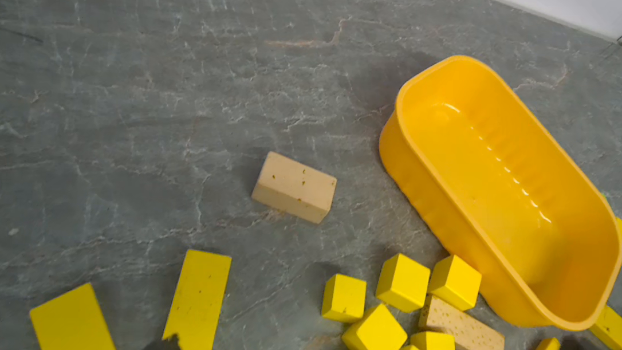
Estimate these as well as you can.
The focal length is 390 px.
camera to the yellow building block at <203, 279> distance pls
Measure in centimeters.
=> 25.9
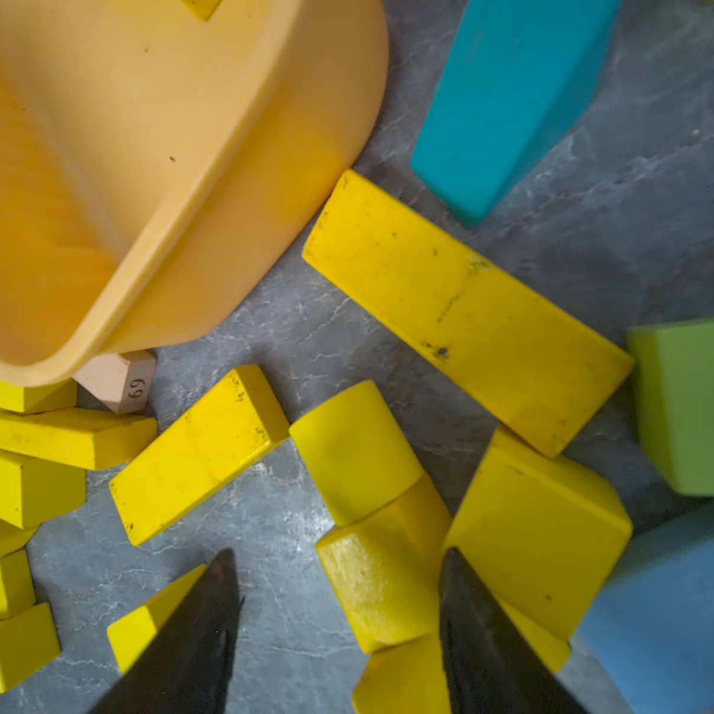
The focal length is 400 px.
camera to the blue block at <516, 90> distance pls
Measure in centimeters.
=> 9.0
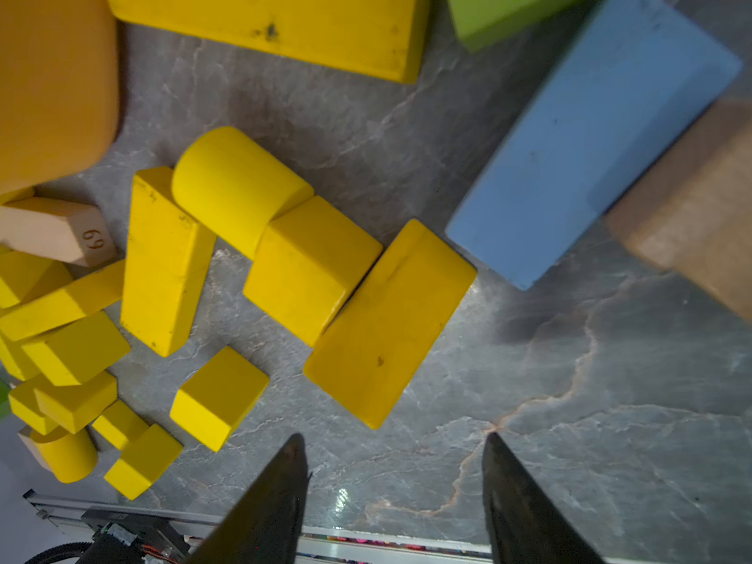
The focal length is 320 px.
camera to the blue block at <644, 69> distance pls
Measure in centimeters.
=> 6.3
